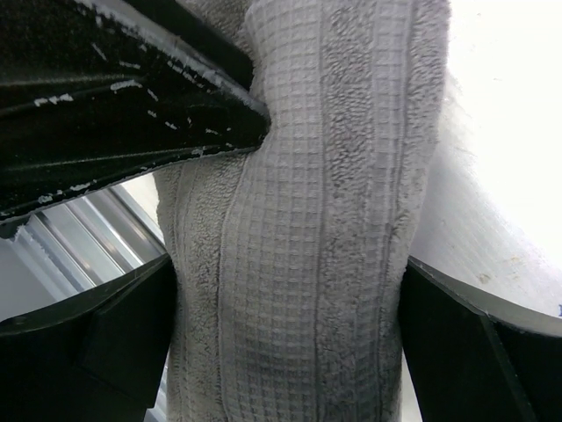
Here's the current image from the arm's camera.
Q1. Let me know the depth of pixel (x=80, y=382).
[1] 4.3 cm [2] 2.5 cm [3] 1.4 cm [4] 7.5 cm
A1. [4] 7.5 cm

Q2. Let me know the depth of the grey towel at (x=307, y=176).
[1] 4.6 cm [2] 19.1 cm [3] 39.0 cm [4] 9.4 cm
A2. [4] 9.4 cm

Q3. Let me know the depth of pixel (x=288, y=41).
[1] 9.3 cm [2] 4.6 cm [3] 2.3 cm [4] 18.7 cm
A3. [1] 9.3 cm

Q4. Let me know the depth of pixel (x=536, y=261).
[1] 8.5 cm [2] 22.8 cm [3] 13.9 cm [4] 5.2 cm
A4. [3] 13.9 cm

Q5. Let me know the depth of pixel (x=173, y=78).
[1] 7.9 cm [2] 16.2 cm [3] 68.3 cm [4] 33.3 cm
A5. [1] 7.9 cm

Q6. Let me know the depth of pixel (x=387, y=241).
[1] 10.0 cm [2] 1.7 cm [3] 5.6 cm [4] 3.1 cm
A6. [1] 10.0 cm

